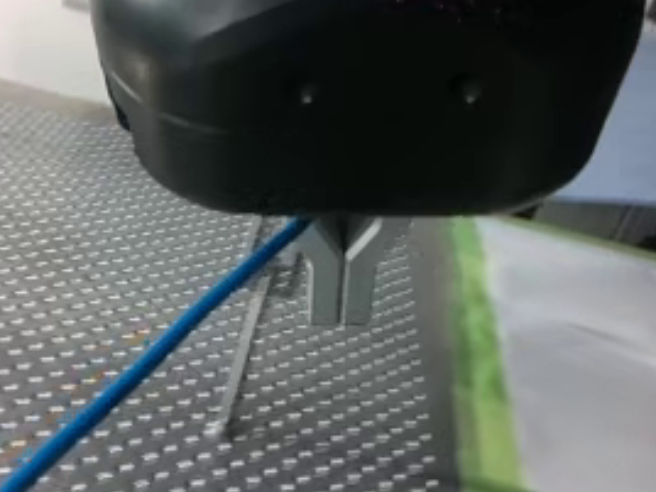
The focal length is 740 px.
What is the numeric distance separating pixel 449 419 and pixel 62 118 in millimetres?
507

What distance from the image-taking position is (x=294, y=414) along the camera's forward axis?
0.473m

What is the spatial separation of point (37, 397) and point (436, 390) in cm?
27.3

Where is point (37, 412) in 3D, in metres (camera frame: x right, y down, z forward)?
(-0.166, 0.095, 0.414)

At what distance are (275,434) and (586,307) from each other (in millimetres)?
394

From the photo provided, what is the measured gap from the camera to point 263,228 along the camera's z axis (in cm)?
67.7

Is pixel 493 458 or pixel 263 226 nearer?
pixel 493 458

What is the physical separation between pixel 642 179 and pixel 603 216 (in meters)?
0.478

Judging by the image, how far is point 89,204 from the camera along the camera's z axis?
632mm

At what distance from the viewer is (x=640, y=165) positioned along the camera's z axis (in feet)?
3.036

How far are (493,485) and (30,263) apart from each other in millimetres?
355

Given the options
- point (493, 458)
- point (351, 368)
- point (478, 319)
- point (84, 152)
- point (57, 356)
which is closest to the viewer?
point (57, 356)

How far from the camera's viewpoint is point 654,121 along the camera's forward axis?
1018 millimetres

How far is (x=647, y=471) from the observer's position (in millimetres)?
535

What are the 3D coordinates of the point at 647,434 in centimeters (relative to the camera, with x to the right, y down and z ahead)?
(24.1, 14.3, 57.6)

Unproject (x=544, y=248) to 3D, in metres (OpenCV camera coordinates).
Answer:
(0.231, 0.003, 0.811)

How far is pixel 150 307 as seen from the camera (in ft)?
1.735

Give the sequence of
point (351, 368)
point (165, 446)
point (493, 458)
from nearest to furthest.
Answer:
point (165, 446)
point (493, 458)
point (351, 368)

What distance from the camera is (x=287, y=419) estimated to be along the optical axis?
470mm

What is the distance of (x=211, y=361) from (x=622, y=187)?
59.2 cm

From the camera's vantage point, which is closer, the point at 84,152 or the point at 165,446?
the point at 165,446

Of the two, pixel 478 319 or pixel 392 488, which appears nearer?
pixel 392 488

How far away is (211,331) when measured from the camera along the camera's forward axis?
0.524m
